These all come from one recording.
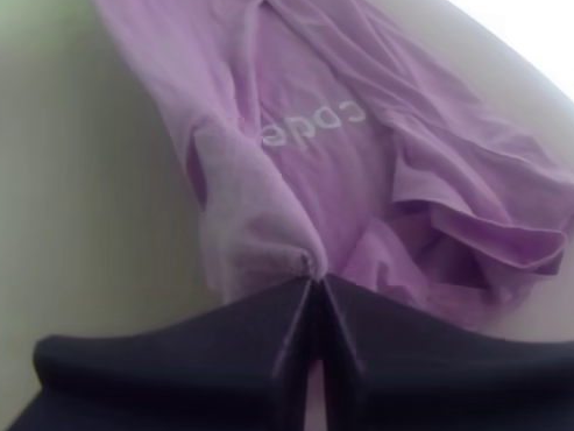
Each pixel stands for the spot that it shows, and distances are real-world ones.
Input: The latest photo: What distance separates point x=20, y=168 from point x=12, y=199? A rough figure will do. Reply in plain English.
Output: Estimated: 1 inch.
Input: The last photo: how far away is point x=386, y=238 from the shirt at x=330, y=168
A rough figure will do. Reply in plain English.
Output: It's about 3 inches.
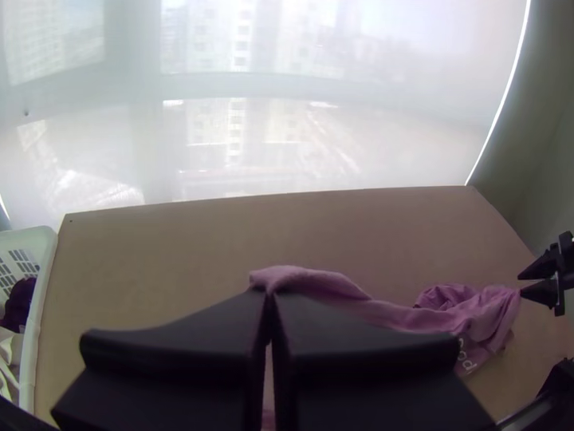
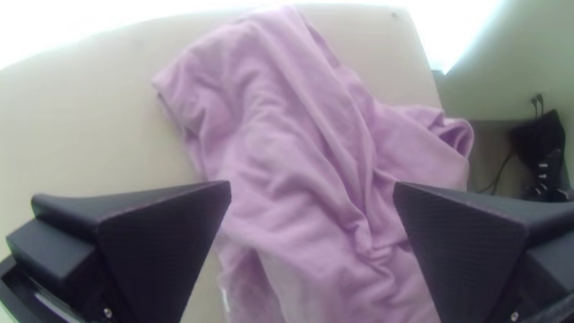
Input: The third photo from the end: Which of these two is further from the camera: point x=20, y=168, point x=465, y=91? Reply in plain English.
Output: Point x=465, y=91 lies farther out.
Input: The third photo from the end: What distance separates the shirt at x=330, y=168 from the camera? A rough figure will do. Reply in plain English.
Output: The shirt at x=330, y=168 sits about 10 inches away.
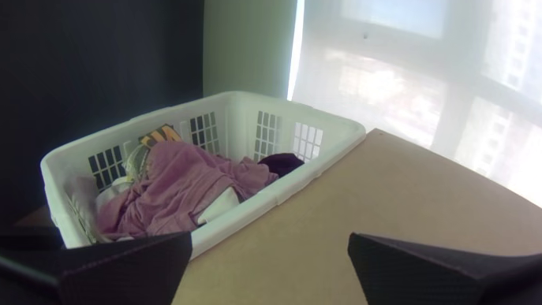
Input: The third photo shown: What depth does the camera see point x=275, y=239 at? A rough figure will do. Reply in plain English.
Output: I'd say 5 inches.
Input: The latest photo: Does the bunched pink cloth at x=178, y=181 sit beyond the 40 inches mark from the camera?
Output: Nope
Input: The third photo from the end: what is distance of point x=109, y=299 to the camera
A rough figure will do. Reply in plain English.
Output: 14 inches.
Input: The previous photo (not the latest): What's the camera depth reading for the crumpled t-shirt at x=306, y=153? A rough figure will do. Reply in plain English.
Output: It's roughly 6 inches from the lens.
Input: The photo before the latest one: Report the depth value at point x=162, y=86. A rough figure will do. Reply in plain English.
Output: It's 8 inches away.
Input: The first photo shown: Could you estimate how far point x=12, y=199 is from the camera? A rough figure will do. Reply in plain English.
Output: 9 inches from the camera.
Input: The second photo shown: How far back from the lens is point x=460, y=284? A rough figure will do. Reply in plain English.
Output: About 19 inches.
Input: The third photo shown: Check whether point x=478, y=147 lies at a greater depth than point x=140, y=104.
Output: Yep
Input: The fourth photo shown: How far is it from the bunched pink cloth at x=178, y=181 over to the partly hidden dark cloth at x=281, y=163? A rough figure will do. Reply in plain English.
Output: 11 inches
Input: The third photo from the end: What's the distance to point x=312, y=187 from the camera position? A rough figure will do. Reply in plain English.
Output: 36 inches or so.
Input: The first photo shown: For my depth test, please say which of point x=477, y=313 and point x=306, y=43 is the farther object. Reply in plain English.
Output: I think point x=306, y=43.
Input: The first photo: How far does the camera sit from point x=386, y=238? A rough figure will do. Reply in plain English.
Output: Roughly 9 inches.
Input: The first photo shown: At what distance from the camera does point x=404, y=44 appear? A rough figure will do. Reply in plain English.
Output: The depth is 14 inches.
